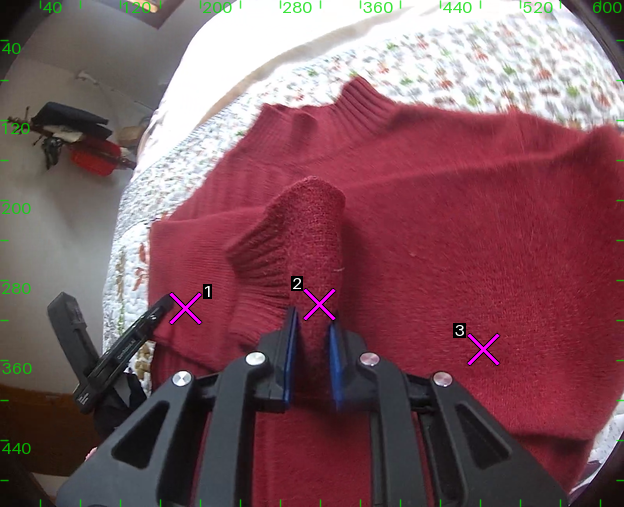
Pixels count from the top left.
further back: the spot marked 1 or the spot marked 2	The spot marked 1
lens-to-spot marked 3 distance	95 mm
